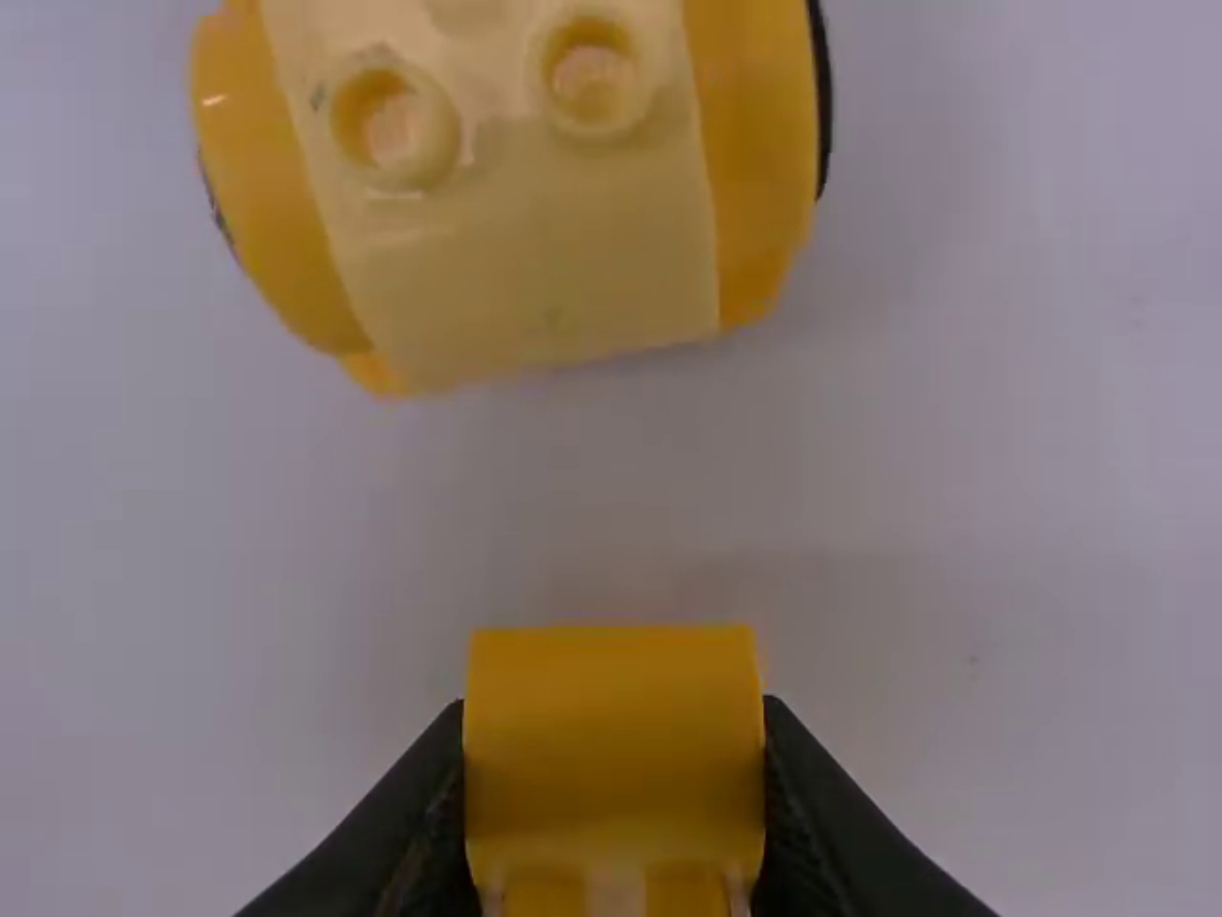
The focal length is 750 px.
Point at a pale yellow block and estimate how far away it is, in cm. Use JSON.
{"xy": [548, 239], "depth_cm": 6.4}
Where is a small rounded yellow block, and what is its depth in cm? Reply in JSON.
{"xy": [468, 190], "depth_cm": 6.1}
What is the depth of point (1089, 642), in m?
0.119
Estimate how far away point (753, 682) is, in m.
0.085
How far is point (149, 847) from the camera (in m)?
0.130
